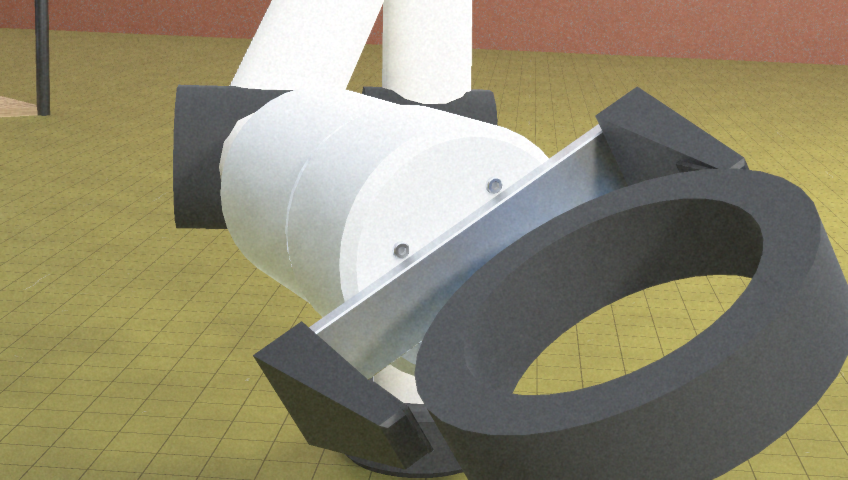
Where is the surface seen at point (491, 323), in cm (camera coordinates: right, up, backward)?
(1.7, -2.1, -36.7)

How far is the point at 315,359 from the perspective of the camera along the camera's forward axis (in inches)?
14.95

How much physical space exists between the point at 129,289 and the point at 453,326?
746 millimetres

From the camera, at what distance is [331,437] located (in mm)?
384

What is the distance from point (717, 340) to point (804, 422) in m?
0.559

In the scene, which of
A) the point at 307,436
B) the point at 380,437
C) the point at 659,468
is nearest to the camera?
the point at 659,468

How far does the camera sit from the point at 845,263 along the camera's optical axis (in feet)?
4.123

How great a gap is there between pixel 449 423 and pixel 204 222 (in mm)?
281

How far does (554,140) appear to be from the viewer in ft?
6.402

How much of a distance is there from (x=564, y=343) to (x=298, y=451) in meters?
0.276

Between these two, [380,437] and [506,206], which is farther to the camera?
[506,206]

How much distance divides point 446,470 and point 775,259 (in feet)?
1.391

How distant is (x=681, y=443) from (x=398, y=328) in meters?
0.128

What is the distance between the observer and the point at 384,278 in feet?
1.340

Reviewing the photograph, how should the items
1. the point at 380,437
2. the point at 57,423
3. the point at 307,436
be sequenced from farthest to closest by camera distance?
the point at 57,423
the point at 307,436
the point at 380,437

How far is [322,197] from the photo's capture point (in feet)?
1.399

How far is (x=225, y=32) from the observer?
351.4 cm

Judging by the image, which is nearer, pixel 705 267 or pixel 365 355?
pixel 705 267

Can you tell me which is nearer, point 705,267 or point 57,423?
point 705,267

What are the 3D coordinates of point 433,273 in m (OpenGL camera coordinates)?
(0.003, -0.010, -0.411)

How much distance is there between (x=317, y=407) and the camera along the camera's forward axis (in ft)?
1.236

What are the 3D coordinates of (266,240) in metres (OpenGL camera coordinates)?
(-0.052, 0.000, -0.476)

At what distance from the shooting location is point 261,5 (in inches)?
137.54
